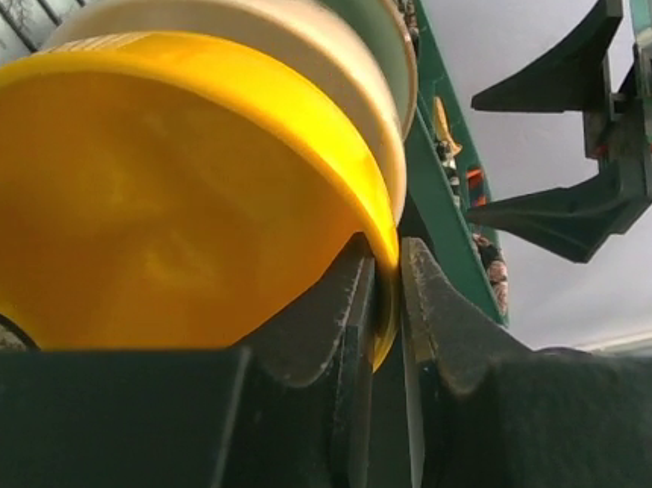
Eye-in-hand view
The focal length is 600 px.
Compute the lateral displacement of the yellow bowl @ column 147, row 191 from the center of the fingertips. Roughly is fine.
left 7 cm
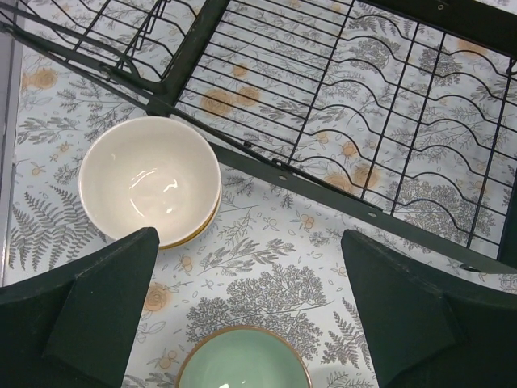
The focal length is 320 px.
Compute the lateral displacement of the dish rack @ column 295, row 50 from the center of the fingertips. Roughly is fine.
right 6 cm
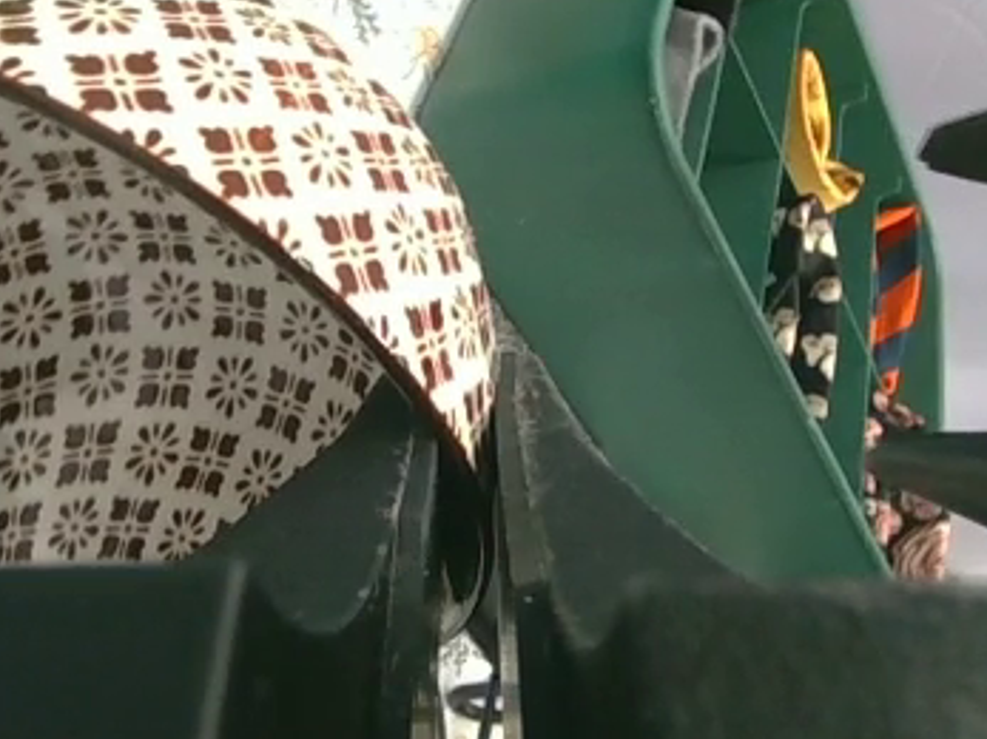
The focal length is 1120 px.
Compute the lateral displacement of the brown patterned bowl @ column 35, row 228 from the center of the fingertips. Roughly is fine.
left 7 cm
